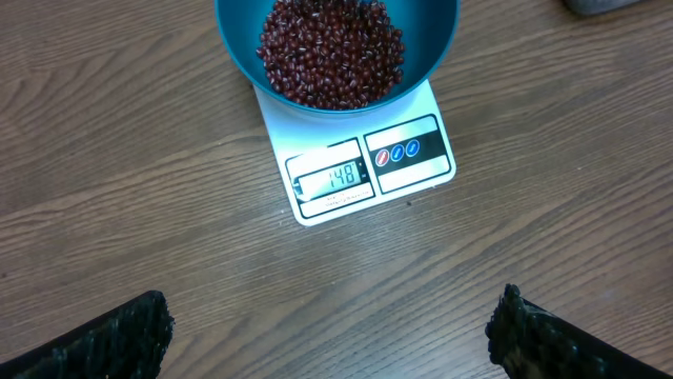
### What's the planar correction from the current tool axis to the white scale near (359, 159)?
It's 0.8 inches right and 1.4 inches down.

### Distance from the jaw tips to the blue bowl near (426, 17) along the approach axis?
That'd be 9.3 inches.

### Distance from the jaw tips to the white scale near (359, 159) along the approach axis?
That'd be 8.4 inches.

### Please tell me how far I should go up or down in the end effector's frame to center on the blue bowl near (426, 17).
Go 3.0 inches up.

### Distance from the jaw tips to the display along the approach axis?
That'd be 8.1 inches.

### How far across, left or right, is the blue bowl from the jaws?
2.8 inches right.

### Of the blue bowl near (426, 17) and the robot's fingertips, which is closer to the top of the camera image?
The blue bowl near (426, 17) is nearer the top of the camera image than the robot's fingertips.

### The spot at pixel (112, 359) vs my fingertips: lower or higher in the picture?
The spot at pixel (112, 359) is lower in the picture.

